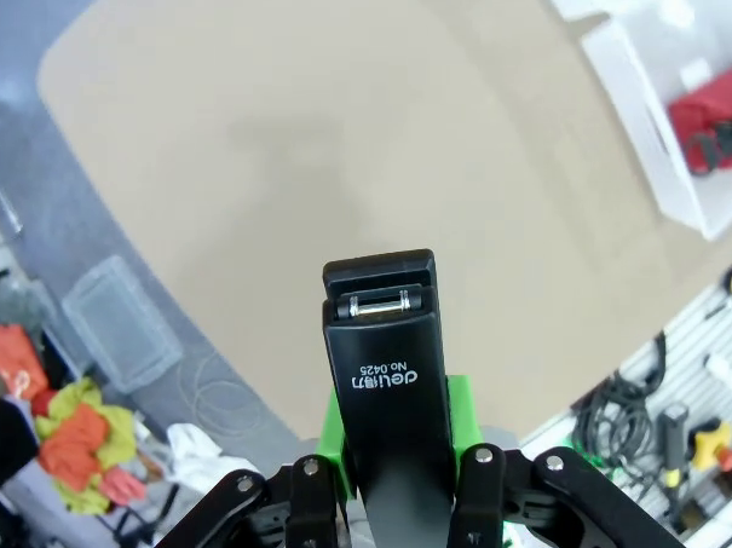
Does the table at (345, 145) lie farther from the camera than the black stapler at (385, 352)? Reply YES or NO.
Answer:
YES
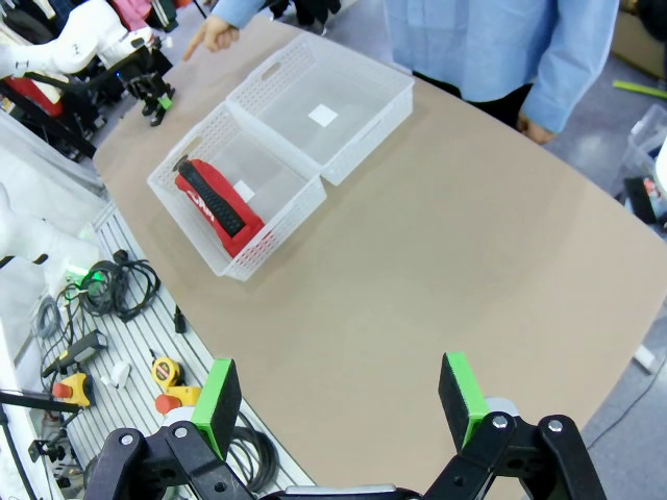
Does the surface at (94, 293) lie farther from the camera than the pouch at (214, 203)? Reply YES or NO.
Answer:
YES
